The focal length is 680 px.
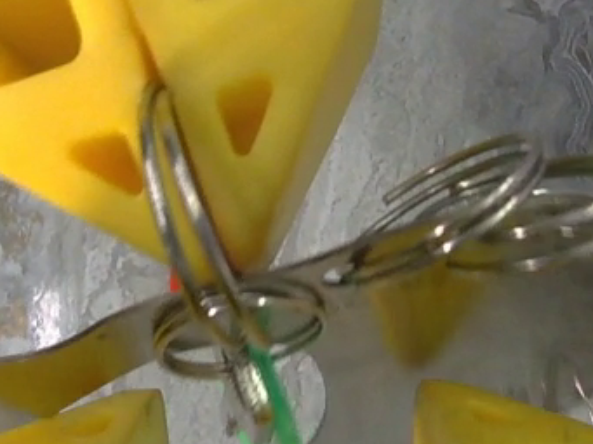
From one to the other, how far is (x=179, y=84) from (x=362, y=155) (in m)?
0.23

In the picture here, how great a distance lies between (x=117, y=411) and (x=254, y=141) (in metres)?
0.04

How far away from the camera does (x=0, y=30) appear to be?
0.06 meters

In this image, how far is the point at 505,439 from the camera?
2.97 inches

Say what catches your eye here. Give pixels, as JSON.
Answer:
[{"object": "keyring", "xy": [181, 209]}, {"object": "green-tagged key", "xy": [280, 418]}, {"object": "small ring", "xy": [240, 328]}]

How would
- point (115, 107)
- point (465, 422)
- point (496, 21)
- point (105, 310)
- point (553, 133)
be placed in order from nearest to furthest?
point (115, 107), point (465, 422), point (105, 310), point (553, 133), point (496, 21)

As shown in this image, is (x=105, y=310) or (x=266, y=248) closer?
(x=266, y=248)

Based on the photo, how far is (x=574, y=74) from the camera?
0.994ft

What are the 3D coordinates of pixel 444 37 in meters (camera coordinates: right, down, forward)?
(0.070, -0.087, 0.315)

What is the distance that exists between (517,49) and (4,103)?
29.3cm

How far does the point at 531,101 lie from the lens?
0.30 metres

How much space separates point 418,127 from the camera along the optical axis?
11.51 inches

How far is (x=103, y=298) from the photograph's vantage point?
0.857 ft

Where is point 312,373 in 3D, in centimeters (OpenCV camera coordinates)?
(0.5, 5.3, 24.6)

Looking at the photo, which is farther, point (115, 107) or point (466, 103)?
point (466, 103)

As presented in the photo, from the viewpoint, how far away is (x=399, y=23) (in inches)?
12.61

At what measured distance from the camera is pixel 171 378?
24.7 cm

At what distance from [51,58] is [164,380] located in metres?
0.20
